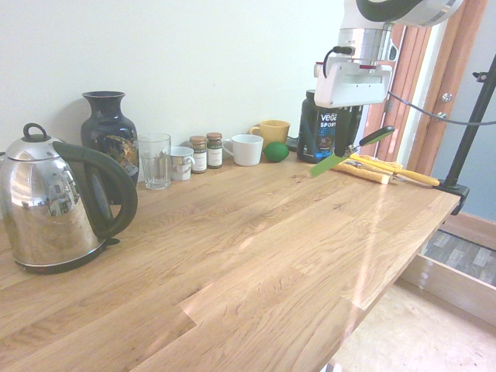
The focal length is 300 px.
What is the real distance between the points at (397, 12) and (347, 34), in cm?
13.4
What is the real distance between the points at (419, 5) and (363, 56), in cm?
12.5
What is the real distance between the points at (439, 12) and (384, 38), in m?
0.086
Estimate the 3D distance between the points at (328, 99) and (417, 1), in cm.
17.1
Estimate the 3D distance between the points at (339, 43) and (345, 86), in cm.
8.4
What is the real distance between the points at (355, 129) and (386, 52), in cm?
14.5
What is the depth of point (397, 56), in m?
0.564
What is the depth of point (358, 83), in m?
0.535
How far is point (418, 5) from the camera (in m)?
0.381
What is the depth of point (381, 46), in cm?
49.9
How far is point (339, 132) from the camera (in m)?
0.589
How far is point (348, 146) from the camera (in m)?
0.606
